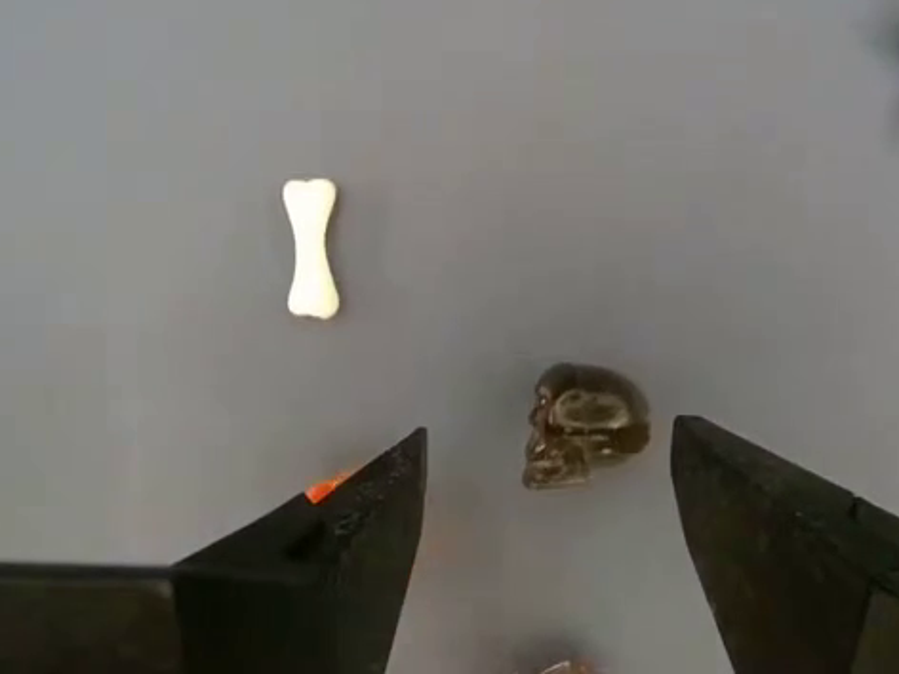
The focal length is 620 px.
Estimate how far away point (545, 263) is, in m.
0.114
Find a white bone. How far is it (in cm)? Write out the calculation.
Position in the image: (309, 197)
Endpoints: (310, 181), (312, 317)
Apparent size = sqrt((312 - 310)^2 + (317 - 181)^2) = 136 px
Real size: about 2.4 cm
Depth = focal length * real size / apparent size = 620 * 2.4 / 136 = 10.9 cm
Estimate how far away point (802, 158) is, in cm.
11.0
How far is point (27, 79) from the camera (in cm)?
11.3
